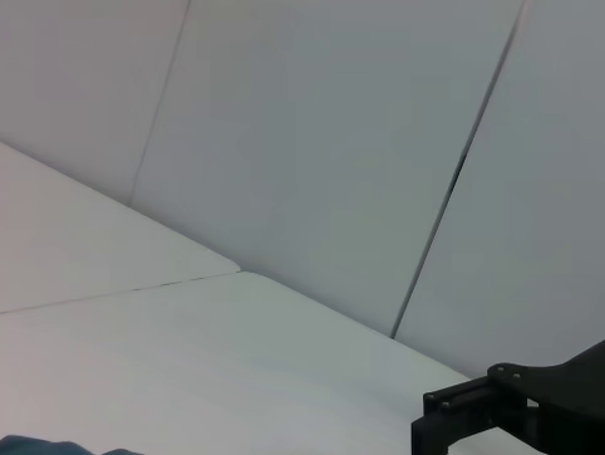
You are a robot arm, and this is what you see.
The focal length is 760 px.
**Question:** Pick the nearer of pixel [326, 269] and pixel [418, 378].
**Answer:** Pixel [418, 378] is nearer the lens.

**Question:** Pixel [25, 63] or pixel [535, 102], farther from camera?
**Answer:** The more distant is pixel [25, 63].

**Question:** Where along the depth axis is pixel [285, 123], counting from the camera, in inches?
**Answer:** About 34.9 inches.

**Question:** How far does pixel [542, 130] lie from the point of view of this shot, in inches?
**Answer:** Around 30.4 inches.

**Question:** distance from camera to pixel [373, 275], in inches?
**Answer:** Pixel [373, 275] sits about 33.4 inches away.

